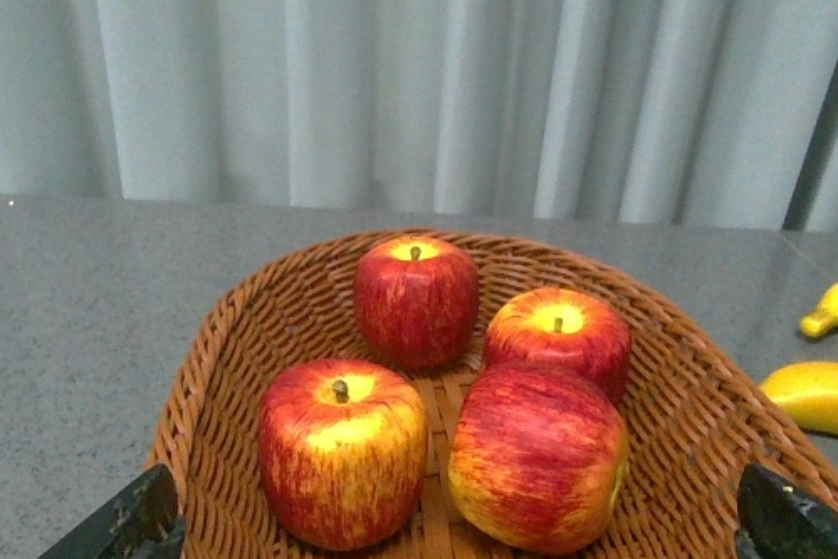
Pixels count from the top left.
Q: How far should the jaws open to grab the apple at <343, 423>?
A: The breadth of the apple at <343, 423> is about 0.062 meters.
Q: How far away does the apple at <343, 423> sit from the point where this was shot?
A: The estimated depth of the apple at <343, 423> from the camera is 0.239 meters.
